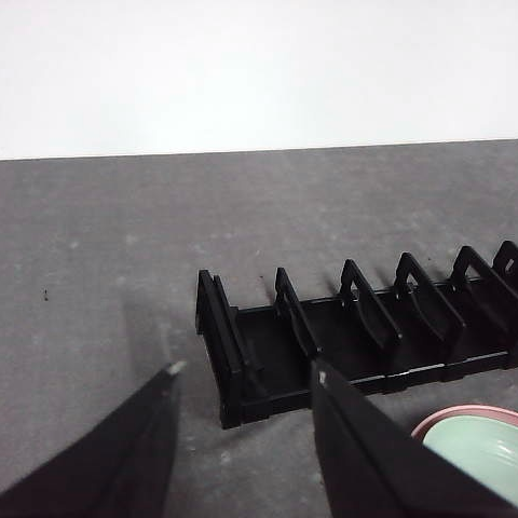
how far till the fingertips are even with the green plate @ 508,459
Answer in inches. Just the number. Answer: 9.2
To grab the black plate rack @ 378,336, do I steer left or right? Answer: right
Teleop check — nudging the hand 10 inches forward, would it still be short of the black plate rack @ 378,336? Answer yes or no. Answer: Yes.
Please report the left/right offset of the green plate @ 508,459 from the gripper. Answer in inches. Just the number. Use signs: + is right. Answer: +8.9
Where does the green plate @ 508,459 lie vertically with respect to the gripper's line of approach, according to the wrist camera in inches? Just the number. Use signs: + is up. Answer: -9.4
